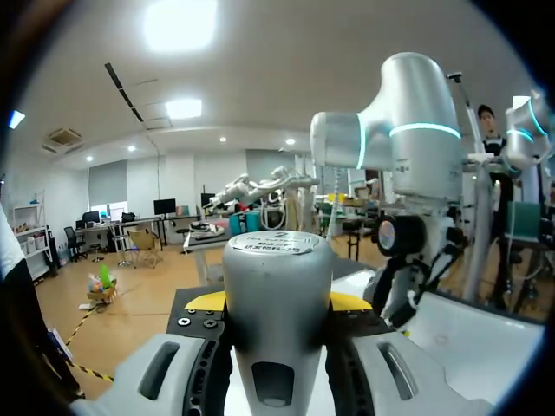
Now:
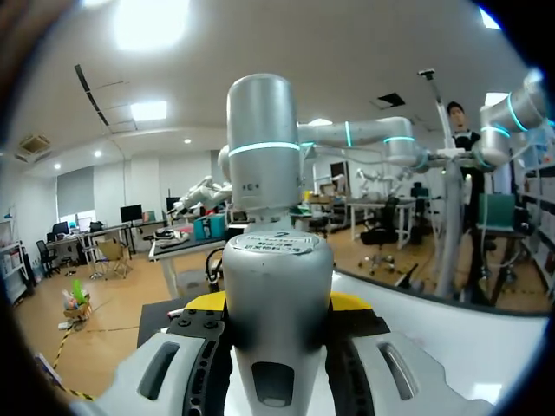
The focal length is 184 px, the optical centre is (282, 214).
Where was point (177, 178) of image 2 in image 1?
[212, 174]
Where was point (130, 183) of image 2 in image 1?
[164, 177]
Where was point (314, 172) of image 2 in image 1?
[349, 175]
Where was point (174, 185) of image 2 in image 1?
[209, 181]
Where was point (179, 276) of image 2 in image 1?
[210, 269]
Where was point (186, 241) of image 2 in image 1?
[221, 234]
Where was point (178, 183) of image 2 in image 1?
[213, 179]
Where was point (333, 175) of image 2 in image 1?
[367, 179]
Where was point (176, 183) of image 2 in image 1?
[211, 179]
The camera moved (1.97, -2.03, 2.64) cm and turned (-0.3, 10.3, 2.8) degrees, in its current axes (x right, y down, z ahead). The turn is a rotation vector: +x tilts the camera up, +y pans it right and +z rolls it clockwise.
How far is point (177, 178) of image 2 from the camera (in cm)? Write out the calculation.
Same point in image 1: (212, 174)
Lens distortion: too large to triangulate
Depth by eye ≈ 424.4 cm
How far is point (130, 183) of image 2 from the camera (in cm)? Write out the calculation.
Same point in image 1: (164, 177)
Lens distortion: too large to triangulate
Depth by eye ≈ 351.2 cm
